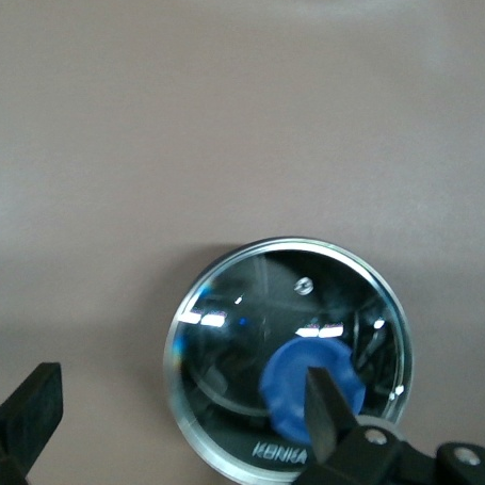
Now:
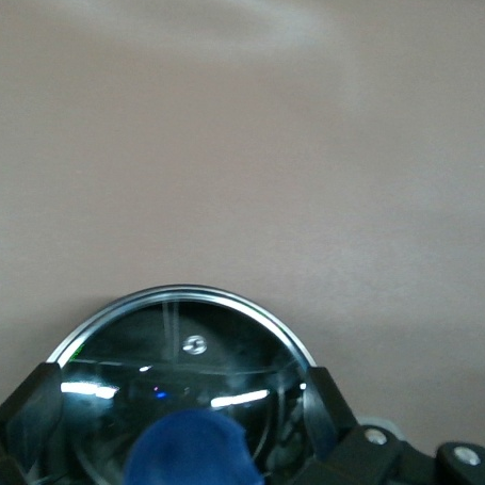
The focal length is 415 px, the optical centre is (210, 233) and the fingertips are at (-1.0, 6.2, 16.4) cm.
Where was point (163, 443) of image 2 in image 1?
[288, 365]
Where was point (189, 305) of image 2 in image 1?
[287, 253]
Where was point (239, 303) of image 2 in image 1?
[335, 252]
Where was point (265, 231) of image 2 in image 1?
[348, 187]
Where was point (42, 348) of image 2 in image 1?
[165, 286]
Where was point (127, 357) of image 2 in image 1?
[242, 296]
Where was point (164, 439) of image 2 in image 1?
[288, 362]
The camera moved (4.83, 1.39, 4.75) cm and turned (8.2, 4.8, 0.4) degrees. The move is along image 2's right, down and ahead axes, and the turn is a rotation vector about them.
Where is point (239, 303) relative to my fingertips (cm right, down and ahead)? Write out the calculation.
Match in image 1: (335, 252)
Lens distortion: small
With the camera's turn undone = (335, 252) rotated by (-8.2, -4.8, -0.4) degrees = (300, 311)
Shift in x = 300 - 239 = 61 px
Pixels from centre = 300 - 210 = 90 px
Depth = (focal length · move right - pixels from centre · move ahead) / shift = (415 · 4.83 - 90 · 4.75) / 61 = (2004.45 - 427.5) / 61 = 1576.95 / 61 = 25.9 cm
Right of the camera = (x - centre x) · depth / focal length = (239 - 210) · 25.9 / 415 = 1.8 cm
Down from the camera = (y - centre y) · depth / focal length = (303 - 233) · 25.9 / 415 = 4.4 cm
Offset = (right, down, depth) - fingertips = (1.8, 4.4, 25.9) - (-1.0, 6.2, 16.4) = (2.8, -1.8, 9.5) cm
Would closing now pinch that exact spot? no
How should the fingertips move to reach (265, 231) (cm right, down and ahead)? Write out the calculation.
Match in image 1: (348, 187)
Lens distortion: small
With the camera's turn undone = (348, 187) rotated by (-8.2, -4.8, -0.4) degrees = (310, 246)
Shift in x = 310 - 265 = 45 px
Pixels from centre = 310 - 210 = 100 px
Depth = (focal length · move right - pixels from centre · move ahead) / shift = (415 · 4.83 - 100 · 4.75) / 45 = (2004.45 - 475) / 45 = 1529.45 / 45 = 34.0 cm
Right of the camera = (x - centre x) · depth / focal length = (265 - 210) · 34.0 / 415 = 4.5 cm
Down from the camera = (y - centre y) · depth / focal length = (231 - 233) · 34.0 / 415 = -0.2 cm
Offset = (right, down, depth) - fingertips = (4.5, -0.2, 34.0) - (-1.0, 6.2, 16.4) = (5.5, -6.4, 17.6) cm
Would closing now pinch that exact spot? no
